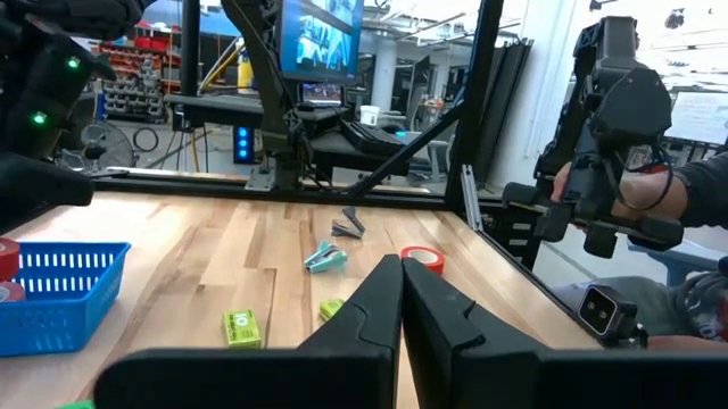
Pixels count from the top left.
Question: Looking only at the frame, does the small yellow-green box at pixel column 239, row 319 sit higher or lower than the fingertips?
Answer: lower

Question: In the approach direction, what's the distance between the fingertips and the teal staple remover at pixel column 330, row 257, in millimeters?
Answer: 368mm

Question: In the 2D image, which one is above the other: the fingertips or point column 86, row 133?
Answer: point column 86, row 133

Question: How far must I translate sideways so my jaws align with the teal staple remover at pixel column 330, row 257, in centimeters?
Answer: 6.3cm to the left

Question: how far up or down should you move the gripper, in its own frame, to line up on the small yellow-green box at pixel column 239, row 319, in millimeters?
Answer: 173mm down

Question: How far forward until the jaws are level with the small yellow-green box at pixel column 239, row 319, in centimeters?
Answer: 20.7cm

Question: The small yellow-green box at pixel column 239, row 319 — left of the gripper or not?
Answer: yes

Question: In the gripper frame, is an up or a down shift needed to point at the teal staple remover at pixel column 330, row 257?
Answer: down

